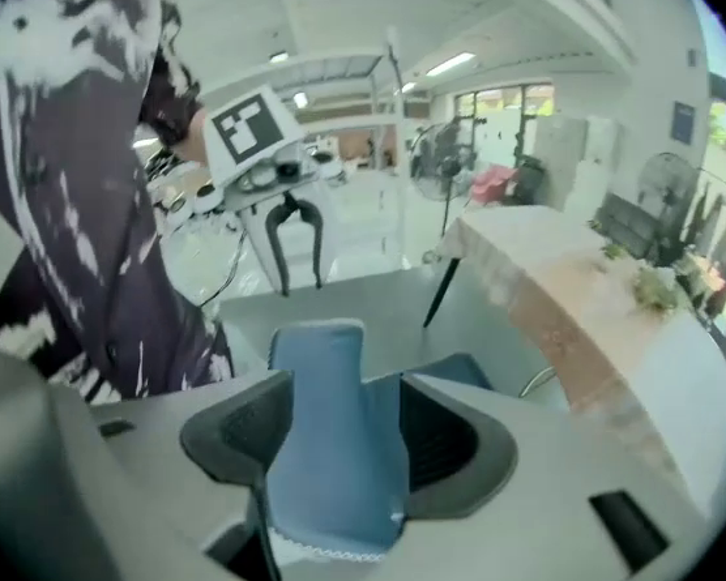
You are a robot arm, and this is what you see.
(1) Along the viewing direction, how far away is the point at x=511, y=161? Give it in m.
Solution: Around 2.855 m.
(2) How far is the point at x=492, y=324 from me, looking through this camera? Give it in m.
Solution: Around 1.187 m.
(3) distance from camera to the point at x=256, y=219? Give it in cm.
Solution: Around 16.7 cm.
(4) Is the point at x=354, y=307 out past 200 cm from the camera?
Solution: Nope.
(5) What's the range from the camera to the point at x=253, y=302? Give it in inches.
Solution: Around 59.5 in.
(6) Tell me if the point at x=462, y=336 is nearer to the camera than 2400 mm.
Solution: Yep.
